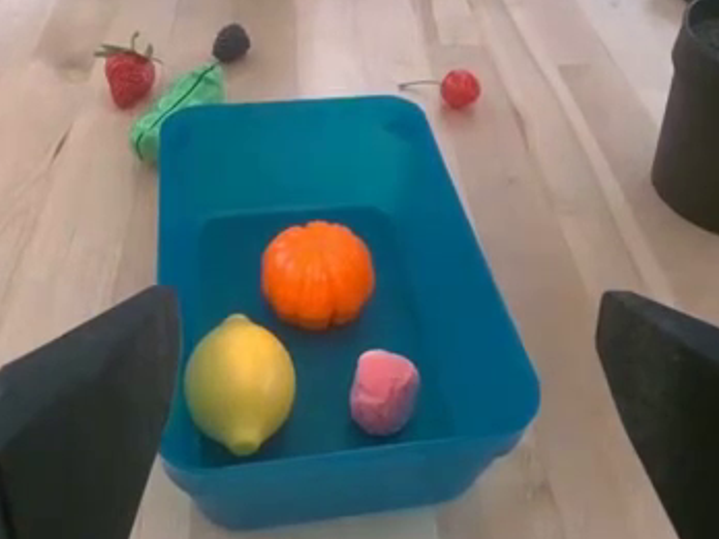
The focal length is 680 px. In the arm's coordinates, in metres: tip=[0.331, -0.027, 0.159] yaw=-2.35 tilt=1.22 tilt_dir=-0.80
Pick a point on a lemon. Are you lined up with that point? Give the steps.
Lemon: at (240, 368)
Spot straight below the gripper: below the image
Gap right in the image: about -0.037 m
Gap up in the image: about 0.086 m
Image right, in the arm's axes = (cos(yaw), sin(yaw)) = (cos(-2.35), sin(-2.35)) = (-0.703, -0.711)
Image up, in the arm's axes = (-sin(yaw), cos(yaw)) = (0.711, -0.703)
Move = gap right * image right + gap up * image up = -0.037 * (-0.703, -0.711) + 0.086 * (0.711, -0.703) = (0.087, -0.034) m
Target = tip + move = (0.331, -0.027) + (0.087, -0.034) = (0.418, -0.061) m
Distance to move = sqrt(0.087^2 + (-0.034)^2) = 0.093 m
Lined up (within 0.02 m)? 0.093 >= 0.02, so no
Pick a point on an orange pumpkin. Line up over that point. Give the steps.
Orange pumpkin: at (319, 279)
Spot straight below the gripper: below the image
Gap right in the image: about -0.007 m
Gap up in the image: about 0.139 m
Image right, in the arm's axes = (cos(yaw), sin(yaw)) = (cos(-2.35), sin(-2.35)) = (-0.703, -0.711)
Image up, in the arm's axes = (-sin(yaw), cos(yaw)) = (0.711, -0.703)
Move = gap right * image right + gap up * image up = -0.007 * (-0.703, -0.711) + 0.139 * (0.711, -0.703) = (0.104, -0.093) m
Target = tip + move = (0.331, -0.027) + (0.104, -0.093) = (0.435, -0.120) m
Distance to move = sqrt(0.104^2 + (-0.093)^2) = 0.140 m
Already lined up (within 0.02 m)? 0.140 >= 0.02, so no
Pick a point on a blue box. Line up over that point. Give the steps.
Blue box: at (273, 166)
Spot straight below the gripper: below the image
Gap right in the image: about -0.031 m
Gap up in the image: about 0.218 m
Image right, in the arm's axes = (cos(yaw), sin(yaw)) = (cos(-2.35), sin(-2.35)) = (-0.703, -0.711)
Image up, in the arm's axes = (-sin(yaw), cos(yaw)) = (0.711, -0.703)
Move = gap right * image right + gap up * image up = -0.031 * (-0.703, -0.711) + 0.218 * (0.711, -0.703) = (0.177, -0.131) m
Target = tip + move = (0.331, -0.027) + (0.177, -0.131) = (0.508, -0.158) m
Distance to move = sqrt(0.177^2 + (-0.131)^2) = 0.220 m
Already lined up (within 0.02 m)? 0.220 >= 0.02, so no
